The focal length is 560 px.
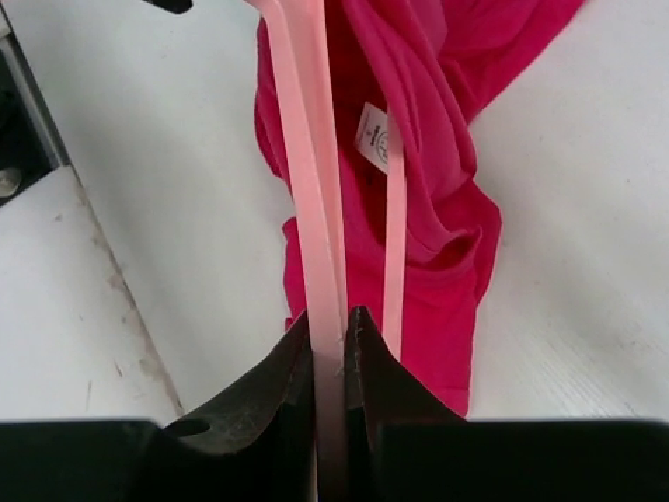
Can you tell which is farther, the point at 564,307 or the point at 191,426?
the point at 564,307

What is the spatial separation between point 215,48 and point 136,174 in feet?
0.44

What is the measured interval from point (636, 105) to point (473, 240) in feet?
0.52

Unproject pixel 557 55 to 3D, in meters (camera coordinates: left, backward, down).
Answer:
(-0.166, -0.404, -0.146)

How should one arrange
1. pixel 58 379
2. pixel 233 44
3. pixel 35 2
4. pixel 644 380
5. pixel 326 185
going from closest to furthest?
pixel 326 185 < pixel 644 380 < pixel 58 379 < pixel 233 44 < pixel 35 2

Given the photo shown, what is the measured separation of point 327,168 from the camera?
0.13 m

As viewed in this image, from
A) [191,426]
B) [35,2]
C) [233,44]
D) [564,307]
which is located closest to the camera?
[191,426]

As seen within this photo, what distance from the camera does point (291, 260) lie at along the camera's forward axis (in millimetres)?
388

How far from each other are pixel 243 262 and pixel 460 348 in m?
0.17

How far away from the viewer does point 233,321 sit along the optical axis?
1.279 ft

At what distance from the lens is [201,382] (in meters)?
0.38

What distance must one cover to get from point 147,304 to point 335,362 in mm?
332

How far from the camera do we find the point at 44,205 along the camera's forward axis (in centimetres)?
47.1

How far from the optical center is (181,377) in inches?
15.13

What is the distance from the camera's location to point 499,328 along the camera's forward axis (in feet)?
1.12

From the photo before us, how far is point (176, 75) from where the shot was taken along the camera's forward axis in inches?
19.38

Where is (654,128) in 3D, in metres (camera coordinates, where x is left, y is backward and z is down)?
(-0.217, -0.364, -0.083)

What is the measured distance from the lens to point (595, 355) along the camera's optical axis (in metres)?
0.32

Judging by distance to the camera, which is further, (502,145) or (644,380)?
(502,145)

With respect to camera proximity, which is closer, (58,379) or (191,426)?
(191,426)

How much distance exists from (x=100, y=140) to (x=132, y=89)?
5.6cm

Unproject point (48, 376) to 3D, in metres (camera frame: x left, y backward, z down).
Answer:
(0.207, -0.408, 0.091)

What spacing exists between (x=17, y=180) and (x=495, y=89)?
408 mm
